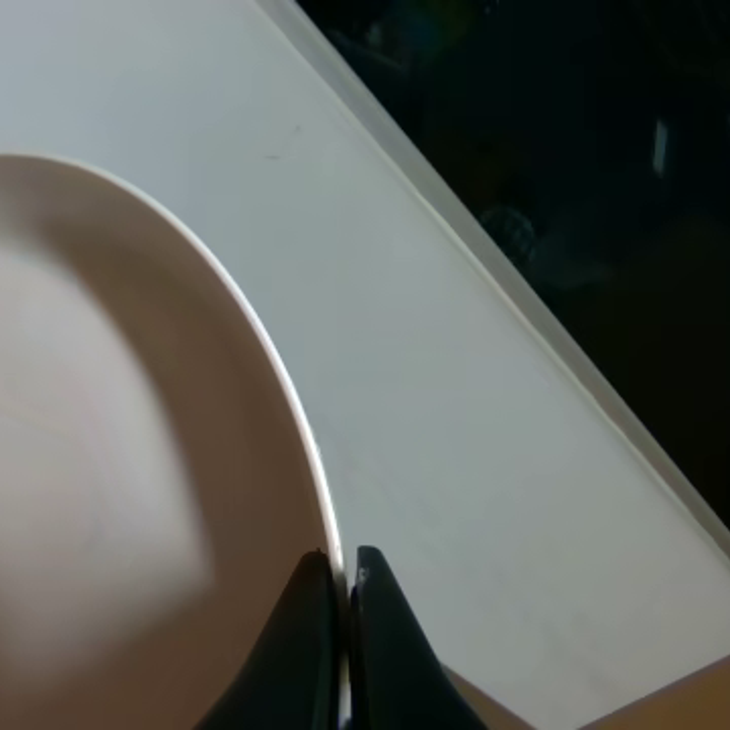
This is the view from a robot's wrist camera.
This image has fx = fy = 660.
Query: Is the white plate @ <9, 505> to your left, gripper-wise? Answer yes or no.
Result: yes
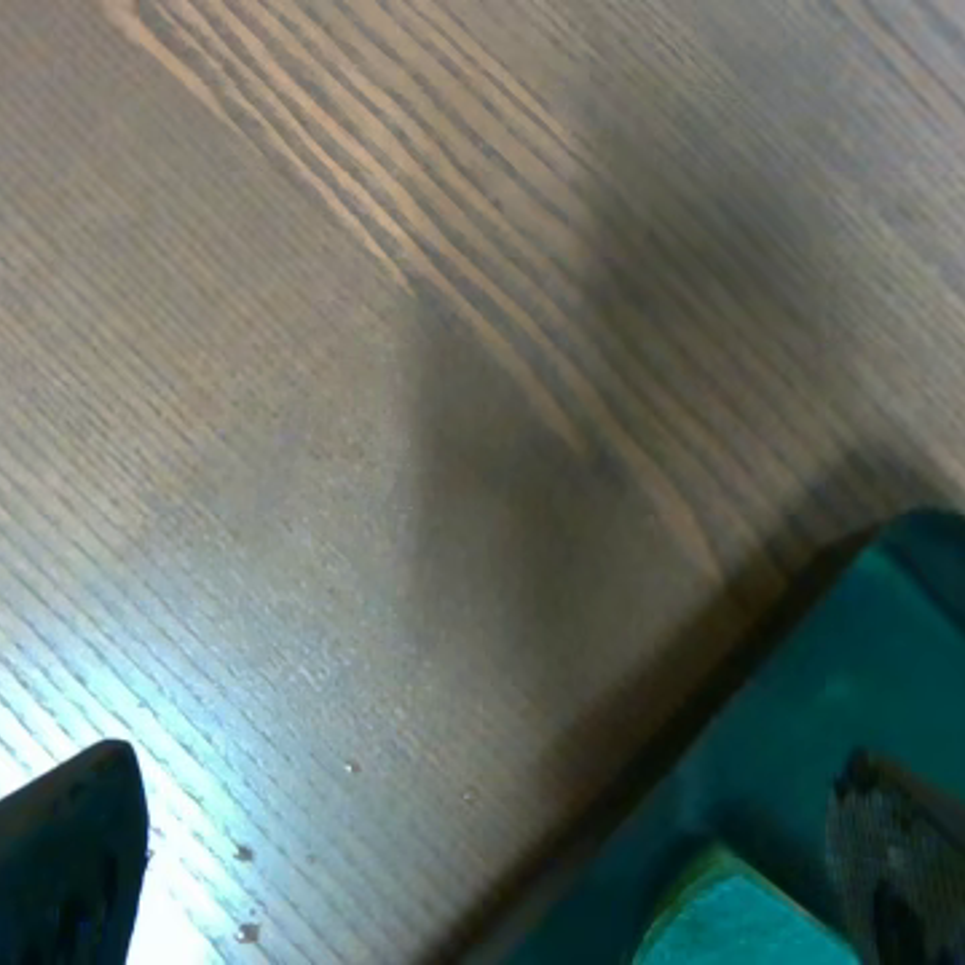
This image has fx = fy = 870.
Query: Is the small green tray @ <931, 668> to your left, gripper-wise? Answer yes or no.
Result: no
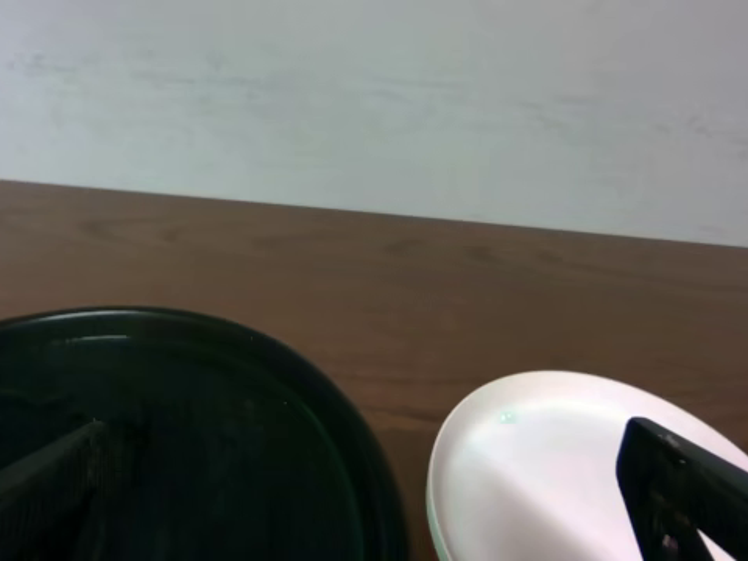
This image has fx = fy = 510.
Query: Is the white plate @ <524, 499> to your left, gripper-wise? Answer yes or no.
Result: no
